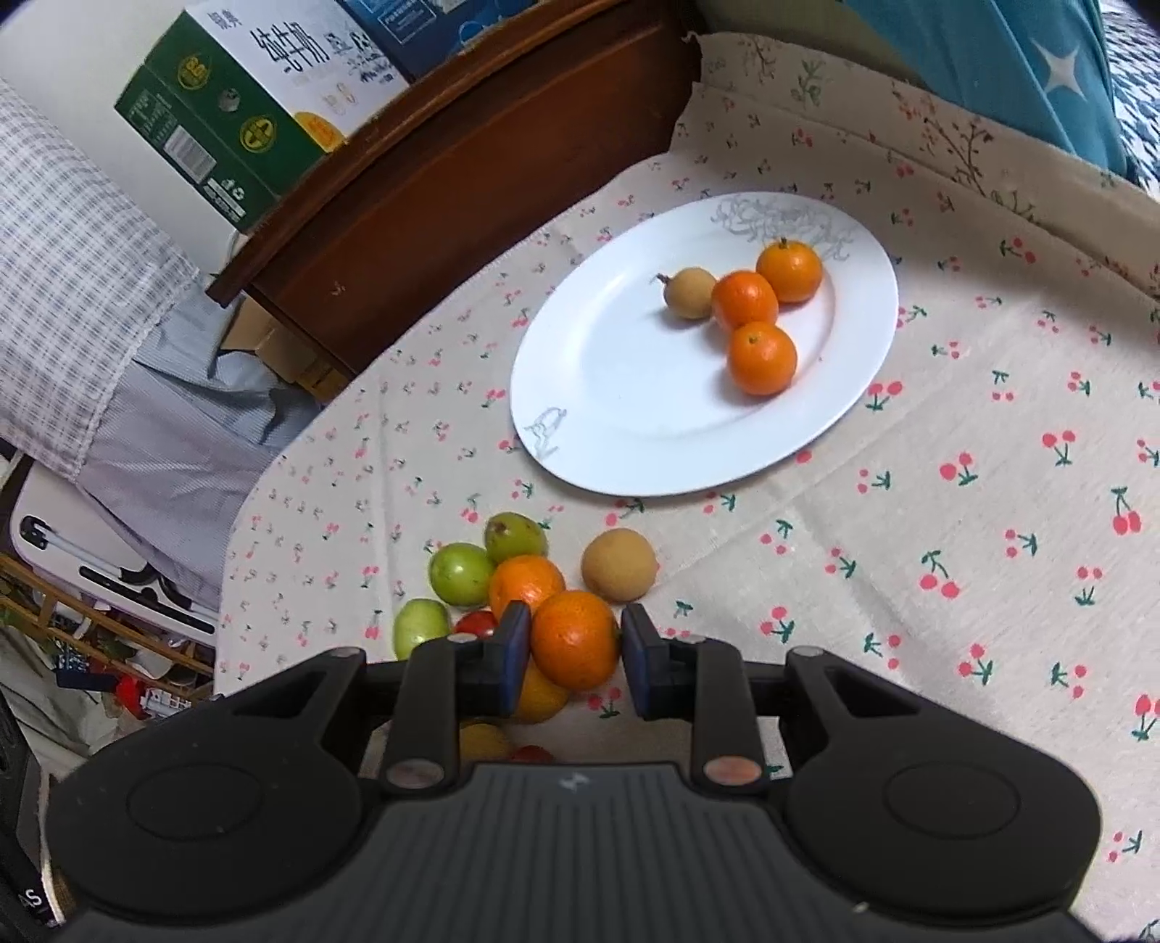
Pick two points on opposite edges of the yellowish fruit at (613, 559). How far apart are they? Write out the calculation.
Actual size ≈ 2.7 cm
Edges: (593, 539), (645, 592)
Size in pixels = √((645 - 593)² + (592 - 539)²) = 74 px
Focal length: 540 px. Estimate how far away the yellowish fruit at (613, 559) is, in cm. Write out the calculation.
Depth = focal length × actual size / size in pixels = 540 × 2.7 / 74 = 19.7 cm
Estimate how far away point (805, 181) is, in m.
0.269
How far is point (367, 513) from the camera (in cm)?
33.4
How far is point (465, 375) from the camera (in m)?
0.353
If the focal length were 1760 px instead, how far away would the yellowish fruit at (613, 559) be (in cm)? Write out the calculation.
Depth = focal length × actual size / size in pixels = 1760 × 2.7 / 74 = 64.2 cm
